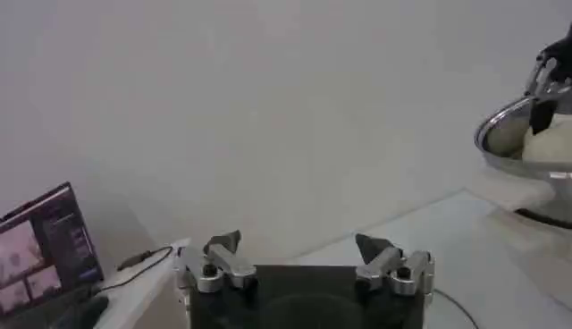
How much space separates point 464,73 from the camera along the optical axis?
623 mm

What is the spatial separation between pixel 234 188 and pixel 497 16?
682 millimetres

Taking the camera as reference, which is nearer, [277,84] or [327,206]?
[277,84]

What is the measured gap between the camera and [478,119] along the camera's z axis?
0.649 metres

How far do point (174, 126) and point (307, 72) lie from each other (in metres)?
0.348

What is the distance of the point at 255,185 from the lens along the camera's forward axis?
755 millimetres

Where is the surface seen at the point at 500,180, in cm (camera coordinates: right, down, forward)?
(23.8, 1.7, 32.2)

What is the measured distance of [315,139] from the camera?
27.66 inches

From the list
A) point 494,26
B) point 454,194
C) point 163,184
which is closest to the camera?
point 494,26

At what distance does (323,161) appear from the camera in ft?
2.350

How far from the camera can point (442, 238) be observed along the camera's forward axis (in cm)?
58.9

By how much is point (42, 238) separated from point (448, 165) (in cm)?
100.5

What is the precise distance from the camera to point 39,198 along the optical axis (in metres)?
0.728

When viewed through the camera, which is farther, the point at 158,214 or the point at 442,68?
the point at 158,214

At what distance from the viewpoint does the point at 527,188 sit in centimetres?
29.1

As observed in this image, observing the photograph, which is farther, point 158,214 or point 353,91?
point 158,214

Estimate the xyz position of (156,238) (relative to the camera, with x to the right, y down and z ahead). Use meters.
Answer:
(-0.362, 0.210, 0.837)

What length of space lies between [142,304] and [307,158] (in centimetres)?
44.9

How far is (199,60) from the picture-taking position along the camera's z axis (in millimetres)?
674

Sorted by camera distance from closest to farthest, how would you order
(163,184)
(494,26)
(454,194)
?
(494,26)
(454,194)
(163,184)

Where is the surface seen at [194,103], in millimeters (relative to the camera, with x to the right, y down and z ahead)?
(-215, -147, 707)

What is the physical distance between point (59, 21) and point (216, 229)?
625 mm

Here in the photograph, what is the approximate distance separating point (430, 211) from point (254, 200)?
0.428 metres
